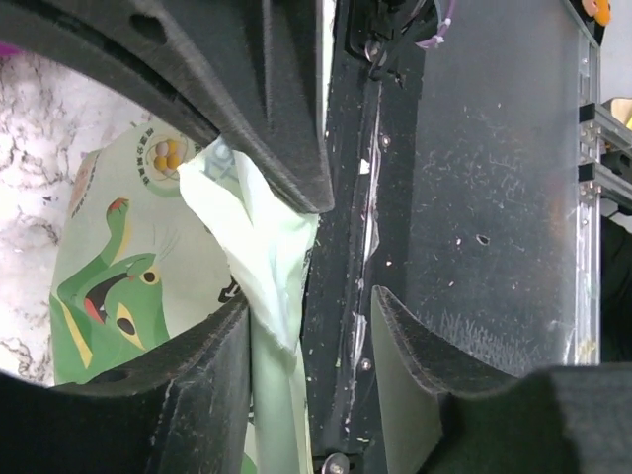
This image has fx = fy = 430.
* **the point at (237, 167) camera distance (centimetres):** 13.9
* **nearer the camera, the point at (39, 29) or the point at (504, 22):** point at (39, 29)
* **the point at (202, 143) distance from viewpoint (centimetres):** 14.1
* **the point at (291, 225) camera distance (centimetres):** 15.2
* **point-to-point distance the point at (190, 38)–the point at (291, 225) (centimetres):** 6.6
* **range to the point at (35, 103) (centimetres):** 30.3
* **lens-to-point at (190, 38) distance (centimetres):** 11.1
